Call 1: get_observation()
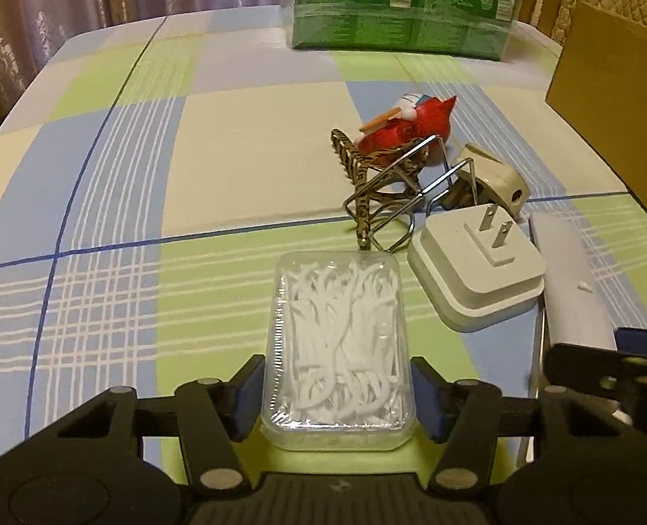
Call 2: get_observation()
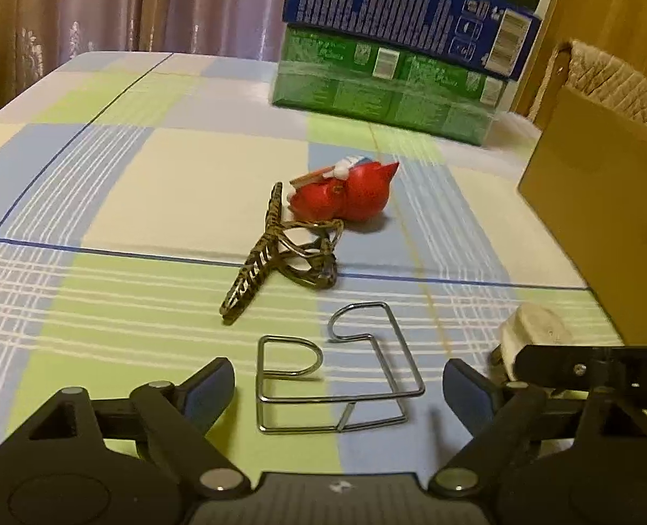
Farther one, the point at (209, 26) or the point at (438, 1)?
The point at (209, 26) is further away.
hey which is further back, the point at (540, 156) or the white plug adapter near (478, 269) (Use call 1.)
It would be the point at (540, 156).
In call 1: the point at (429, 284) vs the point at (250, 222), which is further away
My answer is the point at (250, 222).
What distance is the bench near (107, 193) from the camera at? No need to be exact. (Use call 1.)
It's 244 mm away.
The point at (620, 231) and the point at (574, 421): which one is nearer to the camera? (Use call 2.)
The point at (574, 421).
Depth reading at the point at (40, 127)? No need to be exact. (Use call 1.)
Approximately 297 mm.
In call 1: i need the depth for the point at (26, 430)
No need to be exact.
The point at (26, 430) sits about 142 mm away.
